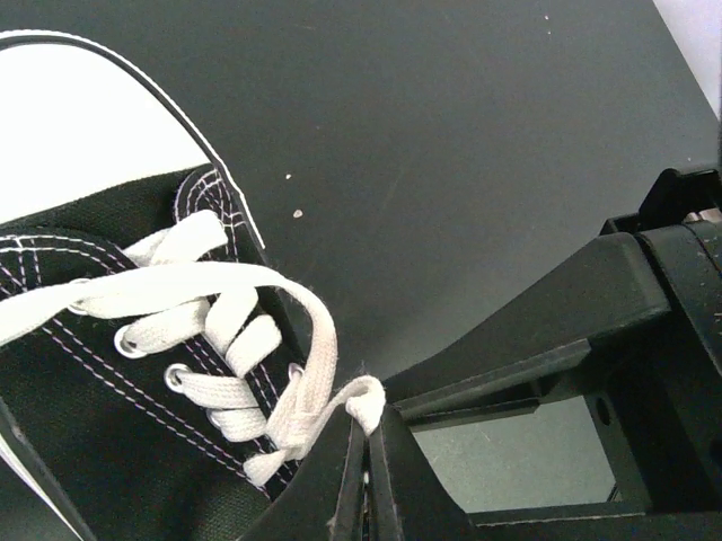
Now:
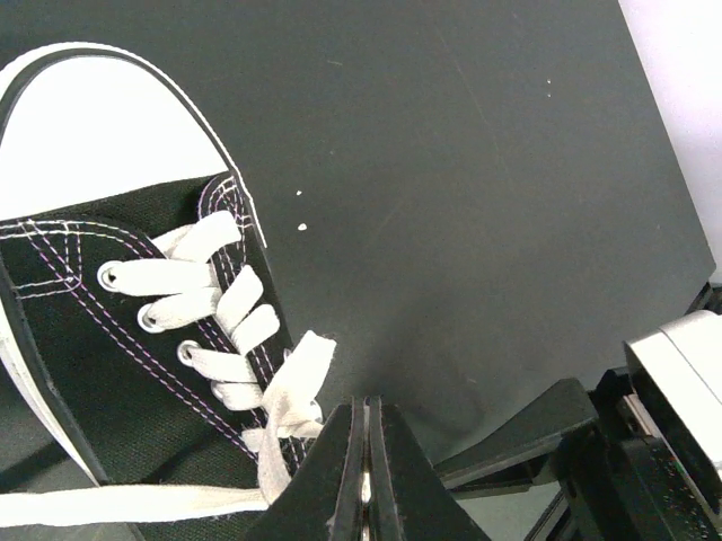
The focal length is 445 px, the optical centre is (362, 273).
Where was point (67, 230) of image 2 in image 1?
[20, 247]
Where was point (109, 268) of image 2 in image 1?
[76, 288]
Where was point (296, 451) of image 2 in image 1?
hidden
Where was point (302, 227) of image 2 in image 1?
[298, 214]
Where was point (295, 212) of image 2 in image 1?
[287, 198]
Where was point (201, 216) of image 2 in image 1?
[178, 219]
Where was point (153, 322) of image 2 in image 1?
[134, 346]
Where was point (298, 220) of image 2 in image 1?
[292, 207]
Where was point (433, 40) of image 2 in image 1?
out of view
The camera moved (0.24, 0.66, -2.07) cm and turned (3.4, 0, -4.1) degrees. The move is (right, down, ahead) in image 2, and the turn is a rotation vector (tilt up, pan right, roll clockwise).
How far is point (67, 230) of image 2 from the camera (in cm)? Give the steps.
In image 1: (20, 247)
Lens distortion: small
With the camera's turn undone = (20, 247) rotated by (-3.4, 0, 4.1) degrees = (23, 249)
Shift in x = 23 - 67 = -44 px
Pixels from centre = 23 - 362 = -339 px
Depth = (focal length · move right - pixels from centre · move ahead) / shift = (445 · 0.24 - (-339) · (-2.07)) / (-44) = (106.8 - 701.73) / (-44) = -594.93 / (-44) = 13.5 cm
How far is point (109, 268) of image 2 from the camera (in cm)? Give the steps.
In image 1: (76, 288)
Lens distortion: small
With the camera's turn undone = (76, 288) rotated by (-3.4, 0, 4.1) degrees = (74, 294)
Shift in x = 74 - 109 = -35 px
Pixels from centre = 74 - 362 = -288 px
Depth = (focal length · move right - pixels from centre · move ahead) / shift = (445 · 0.24 - (-288) · (-2.07)) / (-35) = (106.8 - 596.16) / (-35) = -489.36 / (-35) = 14.0 cm
